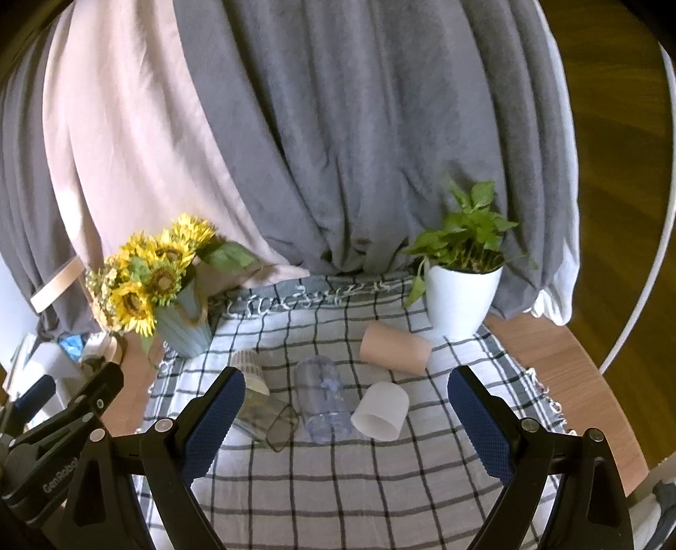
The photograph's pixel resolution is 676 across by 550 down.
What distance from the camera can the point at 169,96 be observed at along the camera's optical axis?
14.49 inches

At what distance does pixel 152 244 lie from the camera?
39.1 cm

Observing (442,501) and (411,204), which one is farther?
(411,204)

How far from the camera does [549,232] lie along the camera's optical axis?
1.213ft

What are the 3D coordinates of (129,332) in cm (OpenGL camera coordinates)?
(-61.5, -15.5, -60.0)

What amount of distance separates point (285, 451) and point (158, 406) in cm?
28.1

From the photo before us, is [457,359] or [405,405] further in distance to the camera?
[457,359]

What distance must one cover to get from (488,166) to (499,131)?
0.231 feet

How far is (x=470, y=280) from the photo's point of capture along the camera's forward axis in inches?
14.44

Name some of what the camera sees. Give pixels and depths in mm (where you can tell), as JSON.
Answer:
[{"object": "clear cup", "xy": [322, 398]}, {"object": "checked cloth", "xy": [342, 496], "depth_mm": 252}, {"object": "white cup", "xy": [381, 411], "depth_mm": 296}]

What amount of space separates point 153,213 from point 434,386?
0.650 metres

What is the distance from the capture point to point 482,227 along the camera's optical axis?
0.336 m

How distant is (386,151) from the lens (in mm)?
414

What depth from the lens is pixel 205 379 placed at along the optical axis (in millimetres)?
442

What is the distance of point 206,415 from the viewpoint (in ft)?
0.243

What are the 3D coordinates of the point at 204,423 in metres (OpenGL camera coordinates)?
(-0.045, -0.049, -0.072)

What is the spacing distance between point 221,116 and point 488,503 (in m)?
0.725

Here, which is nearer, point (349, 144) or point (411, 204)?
point (349, 144)
